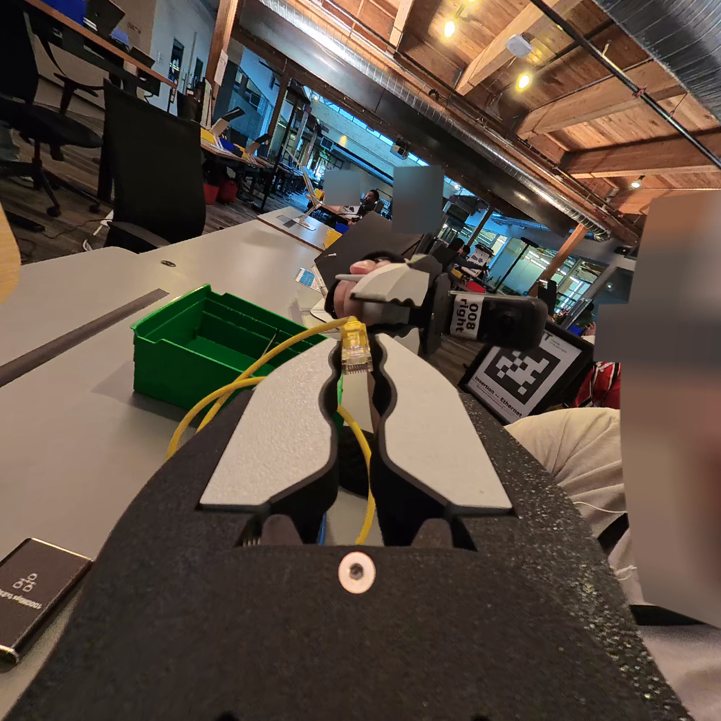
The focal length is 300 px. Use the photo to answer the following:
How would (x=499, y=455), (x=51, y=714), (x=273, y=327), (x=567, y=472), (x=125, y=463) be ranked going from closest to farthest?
(x=51, y=714) → (x=499, y=455) → (x=125, y=463) → (x=567, y=472) → (x=273, y=327)

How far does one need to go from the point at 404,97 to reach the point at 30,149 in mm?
4886

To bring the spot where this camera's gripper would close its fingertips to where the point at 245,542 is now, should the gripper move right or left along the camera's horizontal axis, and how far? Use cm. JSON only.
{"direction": "left", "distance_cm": 2.1}

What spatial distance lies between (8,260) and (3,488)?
20.0cm

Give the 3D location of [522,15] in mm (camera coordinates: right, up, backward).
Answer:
(1711, 3638, -3194)

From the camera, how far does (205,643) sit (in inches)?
1.64

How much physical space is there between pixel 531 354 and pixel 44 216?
2.996m

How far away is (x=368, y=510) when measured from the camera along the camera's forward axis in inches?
13.40

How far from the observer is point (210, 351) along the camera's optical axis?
547 millimetres

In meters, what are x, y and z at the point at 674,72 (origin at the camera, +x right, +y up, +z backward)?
(2.039, 1.869, -1.961)

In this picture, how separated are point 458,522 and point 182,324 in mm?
528

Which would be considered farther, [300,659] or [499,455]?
[499,455]

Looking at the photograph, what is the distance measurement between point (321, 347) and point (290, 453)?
50mm

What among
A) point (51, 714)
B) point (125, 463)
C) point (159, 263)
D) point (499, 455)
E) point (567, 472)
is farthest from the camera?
point (159, 263)

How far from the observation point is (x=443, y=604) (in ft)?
0.151

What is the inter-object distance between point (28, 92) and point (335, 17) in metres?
4.413

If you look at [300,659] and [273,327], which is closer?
[300,659]

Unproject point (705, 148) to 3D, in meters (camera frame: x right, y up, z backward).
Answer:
(3.194, 1.969, -2.804)

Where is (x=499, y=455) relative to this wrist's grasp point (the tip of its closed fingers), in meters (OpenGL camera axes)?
(0.036, -0.032, 0.069)

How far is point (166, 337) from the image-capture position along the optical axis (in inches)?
17.60

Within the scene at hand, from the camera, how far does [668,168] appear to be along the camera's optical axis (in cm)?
379.6

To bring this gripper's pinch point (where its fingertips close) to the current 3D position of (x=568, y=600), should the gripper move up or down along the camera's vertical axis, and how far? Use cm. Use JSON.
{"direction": "down", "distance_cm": 4.8}

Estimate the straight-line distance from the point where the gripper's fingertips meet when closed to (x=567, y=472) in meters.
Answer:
0.413

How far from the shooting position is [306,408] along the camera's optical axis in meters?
0.088

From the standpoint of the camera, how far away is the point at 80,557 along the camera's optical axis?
0.771ft

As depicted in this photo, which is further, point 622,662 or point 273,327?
point 273,327

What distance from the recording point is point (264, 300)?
0.916m
